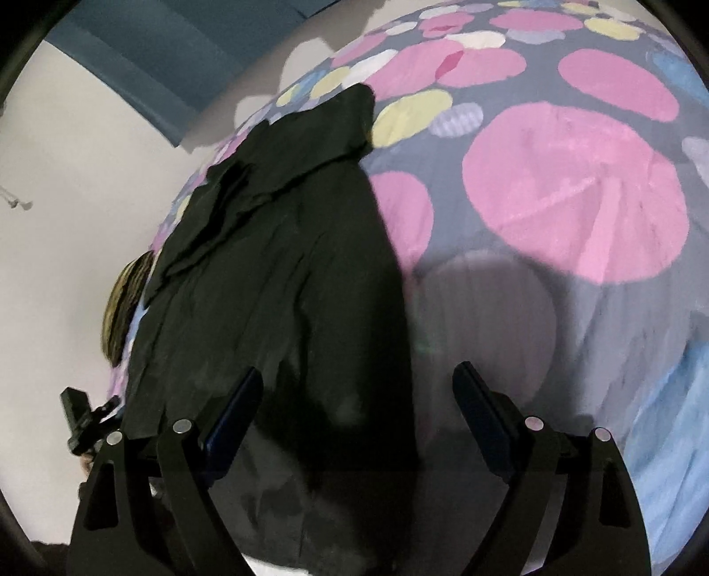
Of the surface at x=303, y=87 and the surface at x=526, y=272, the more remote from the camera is the surface at x=303, y=87.
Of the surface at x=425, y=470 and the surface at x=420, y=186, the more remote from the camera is the surface at x=420, y=186.
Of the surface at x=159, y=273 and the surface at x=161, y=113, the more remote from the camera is the surface at x=161, y=113.
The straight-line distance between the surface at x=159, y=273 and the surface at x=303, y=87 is 49.4 centimeters.
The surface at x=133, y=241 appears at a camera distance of 104.3 centimeters.
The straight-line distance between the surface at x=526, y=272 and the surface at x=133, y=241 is 157.8 centimeters.
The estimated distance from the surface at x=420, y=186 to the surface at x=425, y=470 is 16.4 centimeters.
